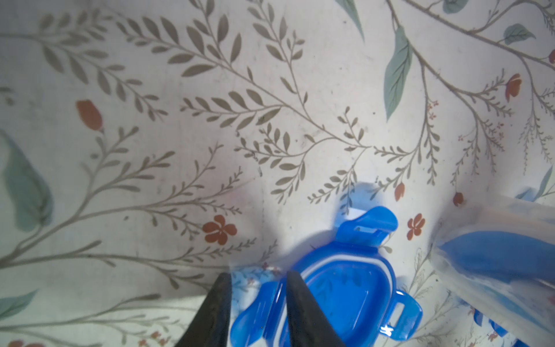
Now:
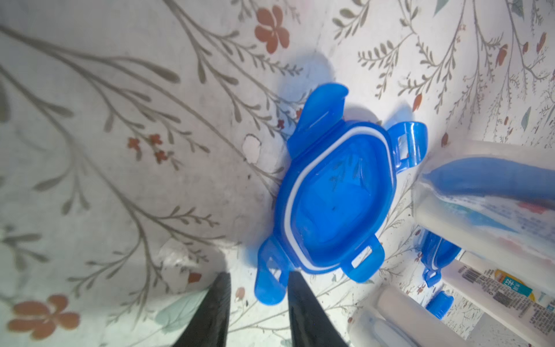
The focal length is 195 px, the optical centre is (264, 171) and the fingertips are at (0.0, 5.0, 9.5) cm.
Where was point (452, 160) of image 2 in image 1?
[464, 232]
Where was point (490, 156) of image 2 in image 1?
[509, 231]
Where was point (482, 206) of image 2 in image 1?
[510, 293]
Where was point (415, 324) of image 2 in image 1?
out of view
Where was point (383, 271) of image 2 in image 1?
[422, 337]
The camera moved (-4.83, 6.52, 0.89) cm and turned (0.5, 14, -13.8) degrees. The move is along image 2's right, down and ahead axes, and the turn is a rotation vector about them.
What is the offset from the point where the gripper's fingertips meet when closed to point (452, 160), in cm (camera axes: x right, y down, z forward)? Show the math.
Match in image 1: (464, 232)
Lens distortion: small
Without the rotation = (464, 232) rotated by (-0.5, -14, 13.8) degrees = (370, 256)
Disparity in y = 256 - 160 = 96 px
Pixels from centre = 256 - 171 = 85 px
Depth = (focal length × move down - pixels from centre × move ahead) / disparity = (195 × 6.52 - 85 × 0.89) / 96 = (1271.4 - 75.65) / 96 = 1195.75 / 96 = 12.5 cm
Right of the camera = (x - centre x) × depth / focal length = (452 - 264) × 12.5 / 195 = 12.1 cm
Down from the camera = (y - centre y) × depth / focal length = (160 - 171) × 12.5 / 195 = -0.7 cm
From the fingertips = (right, down, depth) - fingertips = (12.1, -0.7, 12.5) - (0.0, 5.0, 9.5) = (12.1, -5.7, 3.0) cm
Between the fingers? no
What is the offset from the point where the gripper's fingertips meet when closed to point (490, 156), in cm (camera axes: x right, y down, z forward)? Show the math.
Match in image 1: (509, 231)
Lens distortion: small
Without the rotation = (509, 231) rotated by (-0.5, -14, 13.8) degrees = (399, 260)
Disparity in y = 260 - 156 = 104 px
Pixels from centre = 260 - 171 = 89 px
Depth = (focal length × move down - pixels from centre × move ahead) / disparity = (195 × 6.52 - 89 × 0.89) / 104 = (1271.4 - 79.21) / 104 = 1192.19 / 104 = 11.5 cm
Right of the camera = (x - centre x) × depth / focal length = (490 - 264) × 11.5 / 195 = 13.3 cm
Down from the camera = (y - centre y) × depth / focal length = (156 - 171) × 11.5 / 195 = -0.9 cm
From the fingertips = (right, down, depth) - fingertips = (13.3, -0.9, 11.5) - (0.0, 5.0, 9.5) = (13.3, -5.9, 2.0) cm
Between the fingers? no
